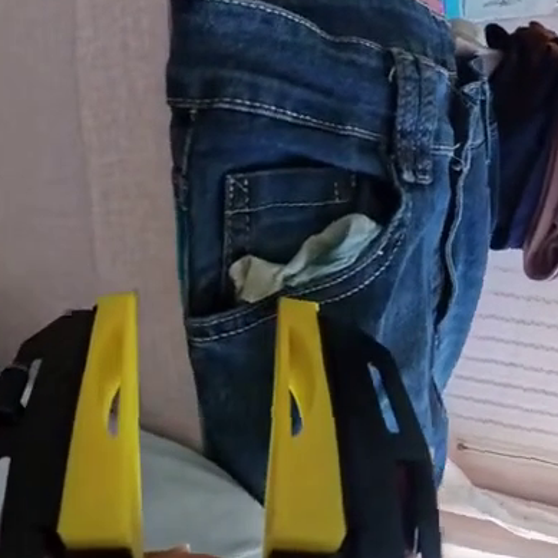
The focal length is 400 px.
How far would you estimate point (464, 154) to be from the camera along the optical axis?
9.15 inches

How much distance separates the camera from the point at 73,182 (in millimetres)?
204

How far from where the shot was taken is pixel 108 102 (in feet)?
0.561

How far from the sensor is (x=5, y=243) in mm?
287

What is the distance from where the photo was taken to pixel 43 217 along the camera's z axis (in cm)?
23.4

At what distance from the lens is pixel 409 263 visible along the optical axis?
20.7cm

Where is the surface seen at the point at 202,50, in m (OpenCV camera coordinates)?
(-0.025, -0.084, 0.134)

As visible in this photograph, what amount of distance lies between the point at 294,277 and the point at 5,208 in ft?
0.808

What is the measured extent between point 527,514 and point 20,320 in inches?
102.40

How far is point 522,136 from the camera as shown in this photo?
1.189 feet

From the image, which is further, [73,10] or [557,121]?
[557,121]

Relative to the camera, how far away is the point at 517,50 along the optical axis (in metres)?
0.345

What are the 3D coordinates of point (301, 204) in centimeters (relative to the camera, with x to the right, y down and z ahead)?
(1.0, -3.1, 16.9)

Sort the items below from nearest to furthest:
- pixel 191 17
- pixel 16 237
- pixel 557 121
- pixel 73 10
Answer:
pixel 191 17 < pixel 73 10 < pixel 16 237 < pixel 557 121

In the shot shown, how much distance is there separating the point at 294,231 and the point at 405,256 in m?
0.060

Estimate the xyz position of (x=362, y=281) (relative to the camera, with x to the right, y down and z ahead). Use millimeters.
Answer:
(39, 1, 187)

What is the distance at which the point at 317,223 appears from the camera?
0.177 metres

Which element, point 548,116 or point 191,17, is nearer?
point 191,17

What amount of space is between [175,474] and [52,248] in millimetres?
163

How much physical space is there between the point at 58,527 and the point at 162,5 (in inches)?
7.12

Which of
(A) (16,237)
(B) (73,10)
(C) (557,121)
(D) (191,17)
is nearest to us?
(D) (191,17)

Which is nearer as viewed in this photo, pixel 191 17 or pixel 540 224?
pixel 191 17

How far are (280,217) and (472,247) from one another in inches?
8.42
